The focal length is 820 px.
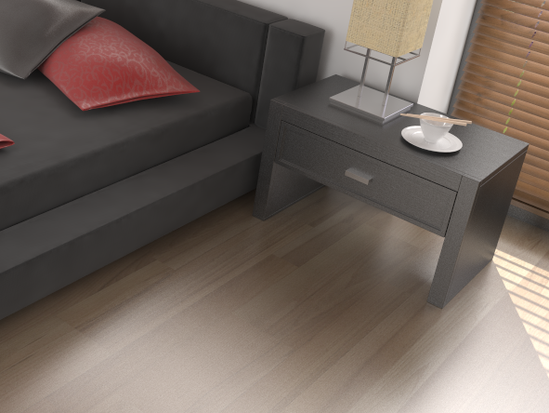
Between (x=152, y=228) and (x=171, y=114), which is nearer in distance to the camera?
(x=152, y=228)

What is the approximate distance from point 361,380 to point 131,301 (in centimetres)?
65

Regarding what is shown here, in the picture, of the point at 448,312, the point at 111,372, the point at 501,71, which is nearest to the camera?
the point at 111,372

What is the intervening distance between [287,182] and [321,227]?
0.62 feet

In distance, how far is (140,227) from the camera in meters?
2.35

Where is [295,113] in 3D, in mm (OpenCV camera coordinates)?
(65, -288, 2540)

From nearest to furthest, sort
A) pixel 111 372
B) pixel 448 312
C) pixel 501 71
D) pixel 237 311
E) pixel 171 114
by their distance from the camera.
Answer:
pixel 111 372 < pixel 237 311 < pixel 448 312 < pixel 171 114 < pixel 501 71

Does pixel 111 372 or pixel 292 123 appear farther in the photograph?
pixel 292 123

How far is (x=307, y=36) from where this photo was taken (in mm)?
2752

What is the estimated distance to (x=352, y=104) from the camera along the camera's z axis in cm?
259

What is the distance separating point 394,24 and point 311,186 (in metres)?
0.75

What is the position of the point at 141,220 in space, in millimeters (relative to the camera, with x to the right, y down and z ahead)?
(-381, 41, 2346)

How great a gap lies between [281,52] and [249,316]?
98cm

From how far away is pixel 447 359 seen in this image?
2.26 metres

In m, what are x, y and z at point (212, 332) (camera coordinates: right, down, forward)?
(-0.17, 0.33, 2.20)

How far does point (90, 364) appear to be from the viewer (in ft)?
6.61

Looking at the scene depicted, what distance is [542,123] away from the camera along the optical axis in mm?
2860

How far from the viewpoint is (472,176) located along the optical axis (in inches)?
90.3

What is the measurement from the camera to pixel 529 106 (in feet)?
9.42

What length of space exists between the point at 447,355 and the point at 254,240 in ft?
2.32

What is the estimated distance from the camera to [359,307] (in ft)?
7.90

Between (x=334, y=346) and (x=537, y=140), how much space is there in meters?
1.16
